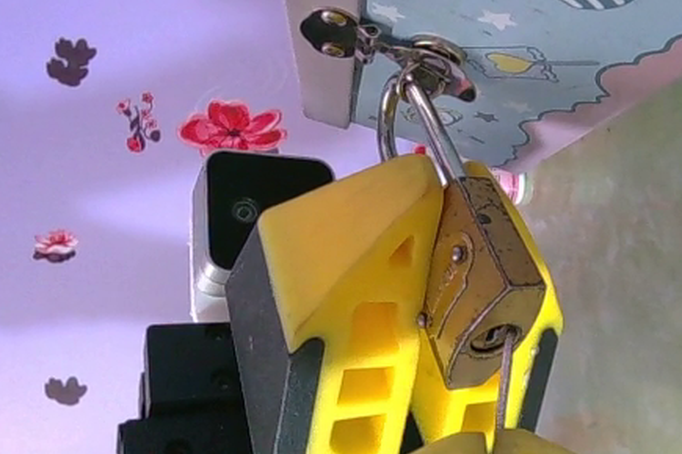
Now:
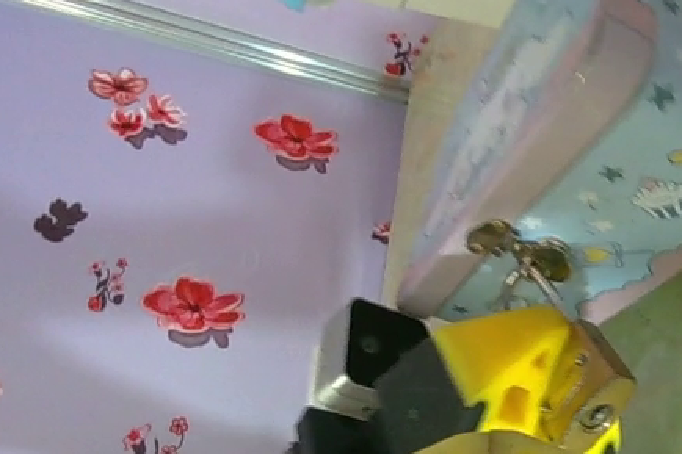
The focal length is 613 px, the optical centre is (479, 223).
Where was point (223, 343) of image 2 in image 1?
hidden
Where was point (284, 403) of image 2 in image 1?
hidden
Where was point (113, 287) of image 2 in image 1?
[146, 124]
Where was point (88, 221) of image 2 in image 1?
[99, 58]
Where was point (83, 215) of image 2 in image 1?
[92, 51]
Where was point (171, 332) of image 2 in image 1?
hidden
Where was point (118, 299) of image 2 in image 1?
[155, 136]
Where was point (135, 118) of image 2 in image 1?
out of view
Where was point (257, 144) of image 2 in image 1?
out of view
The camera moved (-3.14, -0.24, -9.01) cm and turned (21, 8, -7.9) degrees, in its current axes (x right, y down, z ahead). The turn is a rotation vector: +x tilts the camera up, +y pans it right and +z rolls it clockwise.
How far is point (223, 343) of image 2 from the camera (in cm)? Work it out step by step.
In image 1: hidden, so can't triangulate
Estimated depth ≈ 76.5 cm
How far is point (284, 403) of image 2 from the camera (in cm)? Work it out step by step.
In image 1: hidden, so can't triangulate
Estimated depth ≈ 76.8 cm
